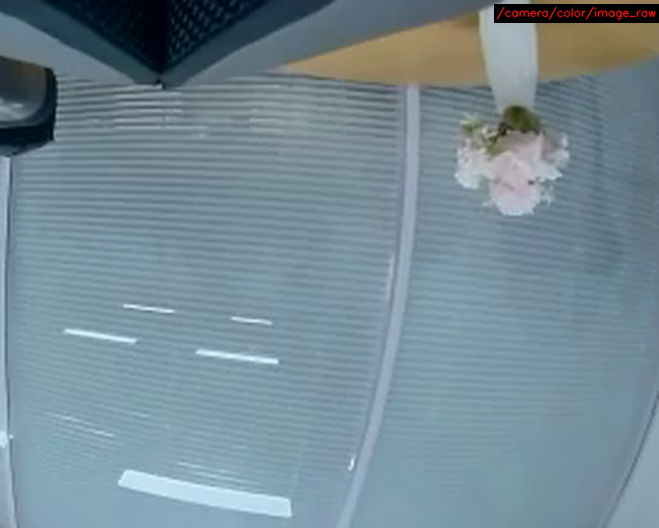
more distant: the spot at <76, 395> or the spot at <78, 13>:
The spot at <76, 395>.
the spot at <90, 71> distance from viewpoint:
0.081m.
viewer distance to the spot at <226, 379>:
0.935m.
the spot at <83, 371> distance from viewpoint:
0.856m.
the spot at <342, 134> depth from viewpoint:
0.942m.
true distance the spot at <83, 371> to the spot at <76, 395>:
0.090m.
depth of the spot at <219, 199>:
0.896m.
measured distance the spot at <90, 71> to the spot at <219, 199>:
0.847m.
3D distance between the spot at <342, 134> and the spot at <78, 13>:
0.930m.
